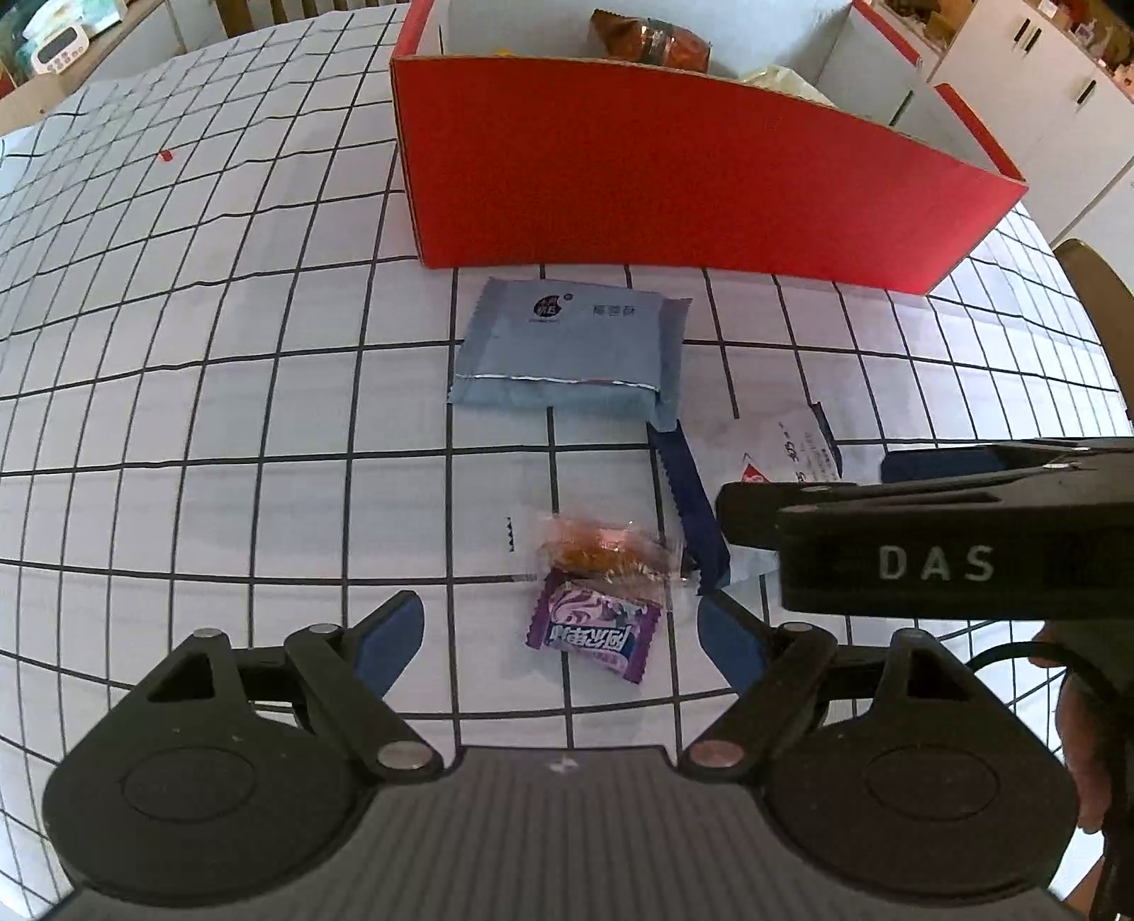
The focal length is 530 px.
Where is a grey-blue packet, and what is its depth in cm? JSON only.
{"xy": [567, 340], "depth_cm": 19.2}
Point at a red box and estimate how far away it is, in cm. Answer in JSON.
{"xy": [673, 177], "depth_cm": 17.0}
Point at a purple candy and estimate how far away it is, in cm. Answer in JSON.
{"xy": [594, 627], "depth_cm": 16.7}
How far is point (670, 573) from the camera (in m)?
0.18
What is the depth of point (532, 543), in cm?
18.4
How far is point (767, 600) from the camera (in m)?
0.19
